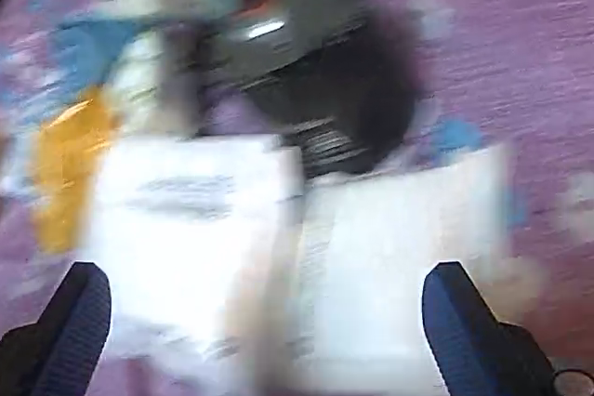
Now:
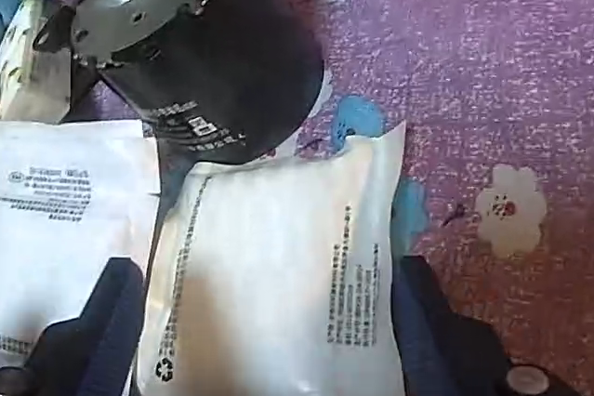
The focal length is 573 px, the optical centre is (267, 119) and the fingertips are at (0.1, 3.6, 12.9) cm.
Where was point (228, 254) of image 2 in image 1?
[361, 248]
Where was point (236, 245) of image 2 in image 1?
[369, 240]
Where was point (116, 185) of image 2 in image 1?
[253, 191]
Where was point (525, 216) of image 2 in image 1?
out of view
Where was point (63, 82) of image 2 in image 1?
[190, 103]
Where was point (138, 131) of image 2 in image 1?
[272, 144]
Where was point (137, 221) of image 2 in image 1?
[276, 221]
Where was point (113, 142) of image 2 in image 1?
[251, 154]
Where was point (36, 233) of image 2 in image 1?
[176, 234]
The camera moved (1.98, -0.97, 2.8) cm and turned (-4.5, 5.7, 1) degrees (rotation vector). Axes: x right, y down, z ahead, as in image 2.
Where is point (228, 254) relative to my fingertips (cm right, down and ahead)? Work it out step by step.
In image 1: (361, 248)
Lens distortion: small
With the camera's turn undone = (361, 248) rotated by (4.5, -5.7, -1) degrees = (304, 199)
Disparity in x = 304 - 228 = 76 px
Pixels from centre = 304 - 267 = 37 px
Depth = (focal length × move right - pixels from centre × move ahead) / disparity = (573 × 1.98 - 37 × 2.8) / 76 = (1134.54 - 103.6) / 76 = 1030.94 / 76 = 13.6 cm
Right of the camera = (x - centre x) × depth / focal length = (228 - 267) × 13.6 / 573 = -0.9 cm
Down from the camera = (y - centre y) × depth / focal length = (254 - 119) × 13.6 / 573 = 3.2 cm
From the fingertips = (right, down, depth) - fingertips = (-0.9, 3.2, 13.6) - (0.1, 3.6, 12.9) = (-1.0, -0.4, 0.7) cm
Between the fingers? maybe
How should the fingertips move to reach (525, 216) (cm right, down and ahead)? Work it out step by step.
In image 1: out of view, so can't triangulate
Depth ≈ 11.9 cm
Right of the camera ≈ 5.9 cm
Down from the camera ≈ 2.2 cm
From the fingertips = (right, down, depth) - fingertips = (5.9, 2.2, 11.9) - (0.1, 3.6, 12.9) = (5.8, -1.4, -1.0) cm
Between the fingers? no
